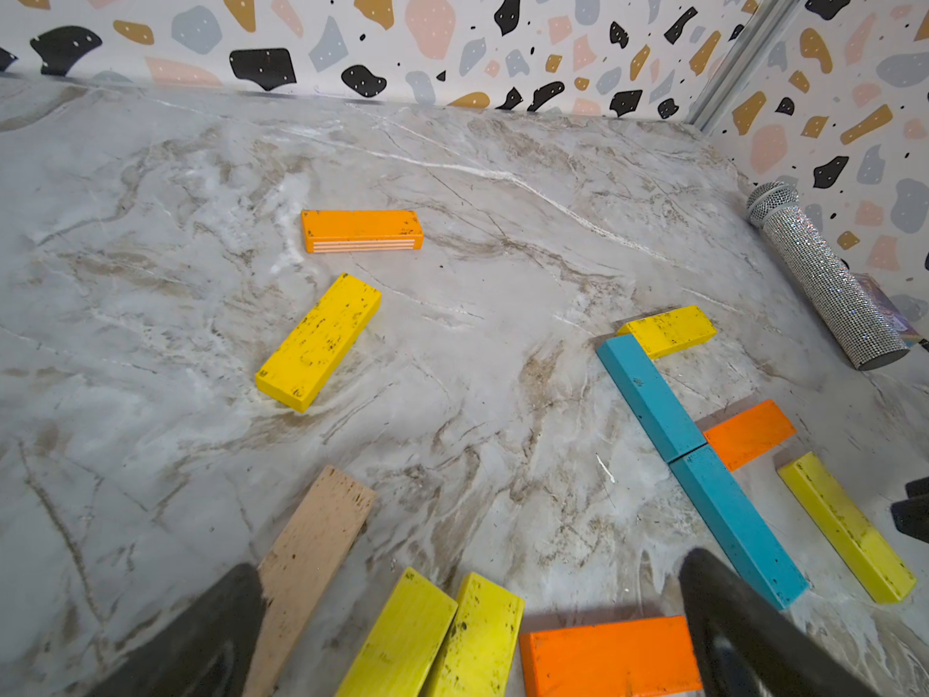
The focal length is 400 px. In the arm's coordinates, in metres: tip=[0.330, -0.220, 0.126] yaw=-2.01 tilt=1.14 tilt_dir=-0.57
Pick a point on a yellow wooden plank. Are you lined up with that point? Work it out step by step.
Yellow wooden plank: at (852, 534)
Where the gripper would land if lowered vertically: (393, 625)
Offset right in the picture: about 0.299 m
Offset up in the picture: about 0.054 m
Picture right, in the arm's axes = (cos(yaw), sin(yaw)) = (cos(-2.01), sin(-2.01)) = (-0.425, -0.905)
Picture up, in the arm's axes = (-sin(yaw), cos(yaw)) = (0.905, -0.425)
Move = offset right * picture right + offset up * picture up = 0.299 * (-0.425, -0.905) + 0.054 * (0.905, -0.425) = (-0.078, -0.294) m
Target = tip + move = (0.330, -0.220) + (-0.078, -0.294) = (0.252, -0.514) m
Length of the move = sqrt((-0.078)^2 + (-0.294)^2) = 0.304 m
Lined up (within 0.02 m)? 0.304 >= 0.02, so no
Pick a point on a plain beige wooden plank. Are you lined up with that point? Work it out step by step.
Plain beige wooden plank: at (314, 543)
Where the gripper would land if lowered vertically: (393, 625)
Offset right in the picture: about -0.039 m
Offset up in the picture: about 0.028 m
Picture right, in the arm's axes = (cos(yaw), sin(yaw)) = (cos(-2.01), sin(-2.01)) = (-0.425, -0.905)
Picture up, in the arm's axes = (-sin(yaw), cos(yaw)) = (0.905, -0.425)
Move = offset right * picture right + offset up * picture up = -0.039 * (-0.425, -0.905) + 0.028 * (0.905, -0.425) = (0.042, 0.023) m
Target = tip + move = (0.330, -0.220) + (0.042, 0.023) = (0.372, -0.197) m
Length of the move = sqrt(0.042^2 + 0.023^2) = 0.048 m
Lined up (within 0.02 m)? 0.048 >= 0.02, so no
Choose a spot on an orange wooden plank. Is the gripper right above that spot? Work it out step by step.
Orange wooden plank: at (740, 439)
Where the gripper would land if lowered vertically: (393, 625)
Offset right in the picture: about 0.235 m
Offset up in the picture: about 0.109 m
Picture right, in the arm's axes = (cos(yaw), sin(yaw)) = (cos(-2.01), sin(-2.01)) = (-0.425, -0.905)
Picture up, in the arm's axes = (-sin(yaw), cos(yaw)) = (0.905, -0.425)
Move = offset right * picture right + offset up * picture up = 0.235 * (-0.425, -0.905) + 0.109 * (0.905, -0.425) = (-0.001, -0.259) m
Target = tip + move = (0.330, -0.220) + (-0.001, -0.259) = (0.329, -0.479) m
Length of the move = sqrt((-0.001)^2 + (-0.259)^2) = 0.259 m
Lined up (within 0.02 m)? 0.259 >= 0.02, so no
